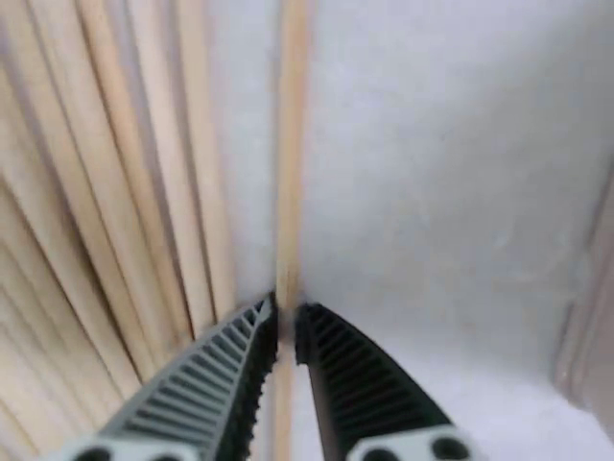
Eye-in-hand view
[request] Is pixel (129, 122) farther from the camera than pixel (262, 287)? Answer in JSON.
[reply] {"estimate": false}
[request] If I'm looking through this camera, how far away is the basket wall @ (589, 318) (inches)? Answer in JSON.
[reply] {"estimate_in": 4.9}
[request] How far from the single chopstick @ (291, 144) is the basket wall @ (589, 318) (inches)? Answer in JSON.
[reply] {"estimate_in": 3.9}
[request] How far off is pixel (274, 18) from whoever took this picture (inches)? Answer in JSON.
[reply] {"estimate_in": 3.7}
[request] If you measured straight from pixel (400, 24) to pixel (129, 122) with a ruler, what would you get (inches)? Answer in JSON.
[reply] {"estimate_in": 2.5}
[request] how far away is the single chopstick @ (291, 144) from the camera in this shot
(Unit: inches) Answer in JSON.
[reply] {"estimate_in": 4.2}
[request] I'd like to know the distance between pixel (274, 18) and pixel (114, 44). (Unit: inches) Answer in JSON.
[reply] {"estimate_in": 1.4}
[request] What distance separates pixel (114, 44) from the camera (inches)? Answer in JSON.
[reply] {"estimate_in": 3.7}
